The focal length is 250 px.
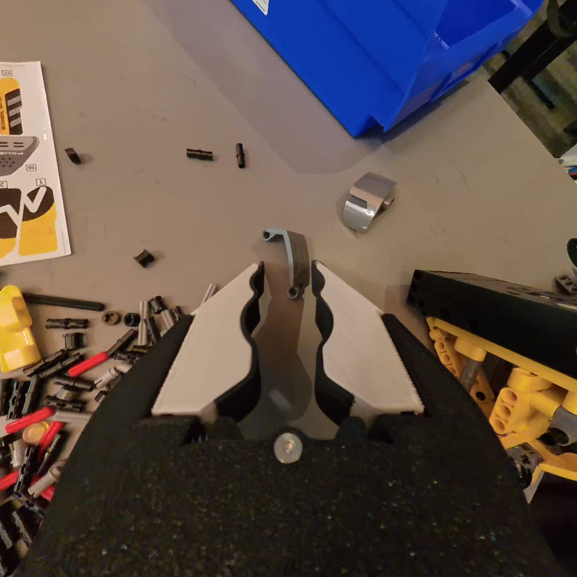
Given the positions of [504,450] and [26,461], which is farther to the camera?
[26,461]

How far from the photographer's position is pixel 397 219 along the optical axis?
19.6 cm

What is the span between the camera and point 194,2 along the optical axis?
198 millimetres

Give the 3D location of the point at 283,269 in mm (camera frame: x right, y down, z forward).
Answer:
(-3, -13, 162)

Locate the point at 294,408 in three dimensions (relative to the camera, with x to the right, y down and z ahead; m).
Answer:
(0.004, 0.069, 0.143)

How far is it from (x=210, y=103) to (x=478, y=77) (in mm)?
293

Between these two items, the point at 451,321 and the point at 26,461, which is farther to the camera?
the point at 451,321

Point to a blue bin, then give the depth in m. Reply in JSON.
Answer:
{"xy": [378, 57], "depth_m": 0.150}

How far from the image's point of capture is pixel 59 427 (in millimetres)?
113

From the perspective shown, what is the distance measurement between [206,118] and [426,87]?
0.150 m

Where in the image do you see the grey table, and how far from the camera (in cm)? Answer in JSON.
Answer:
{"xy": [186, 98], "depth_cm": 17.6}

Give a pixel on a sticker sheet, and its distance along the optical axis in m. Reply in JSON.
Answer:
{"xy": [22, 160], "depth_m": 0.140}

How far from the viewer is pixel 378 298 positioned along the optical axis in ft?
0.571

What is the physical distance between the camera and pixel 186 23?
19.1 cm

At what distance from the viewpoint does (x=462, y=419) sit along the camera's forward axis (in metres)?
0.061

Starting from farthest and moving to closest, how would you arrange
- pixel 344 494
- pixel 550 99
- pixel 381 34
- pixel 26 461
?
pixel 550 99 > pixel 381 34 > pixel 26 461 > pixel 344 494

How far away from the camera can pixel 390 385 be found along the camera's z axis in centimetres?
6.9

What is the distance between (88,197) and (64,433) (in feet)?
0.405

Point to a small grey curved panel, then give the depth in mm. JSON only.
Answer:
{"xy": [296, 259], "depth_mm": 153}

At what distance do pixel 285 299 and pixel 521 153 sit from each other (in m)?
0.300

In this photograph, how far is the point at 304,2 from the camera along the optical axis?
0.162 m
